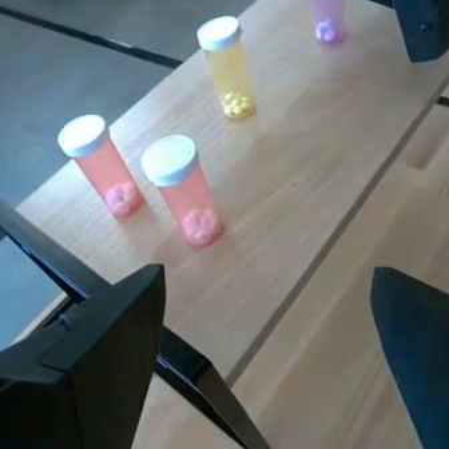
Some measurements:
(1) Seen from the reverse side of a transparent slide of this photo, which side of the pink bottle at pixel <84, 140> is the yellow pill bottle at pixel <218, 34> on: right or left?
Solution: Left.
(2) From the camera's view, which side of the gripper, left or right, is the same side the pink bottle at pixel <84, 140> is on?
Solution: Left.
